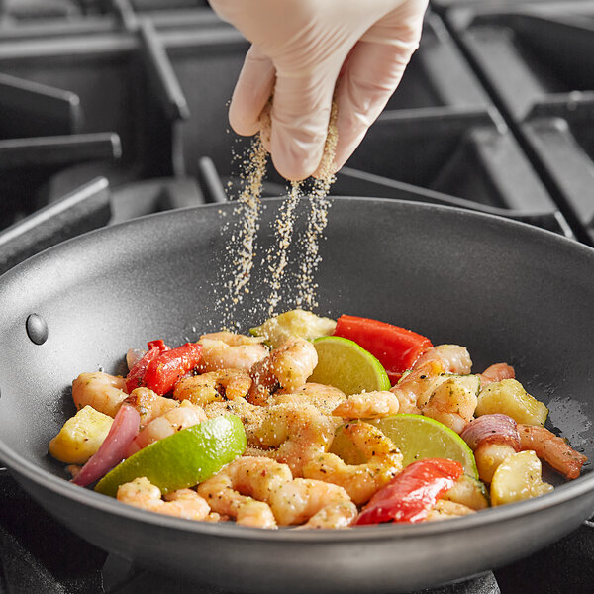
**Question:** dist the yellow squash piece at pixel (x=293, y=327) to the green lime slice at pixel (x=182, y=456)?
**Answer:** 5.0in

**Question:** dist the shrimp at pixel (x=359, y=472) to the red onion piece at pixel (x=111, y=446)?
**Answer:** 3.8in

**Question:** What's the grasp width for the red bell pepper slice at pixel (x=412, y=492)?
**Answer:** 0.7in

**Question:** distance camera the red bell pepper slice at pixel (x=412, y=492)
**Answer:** 16.9in

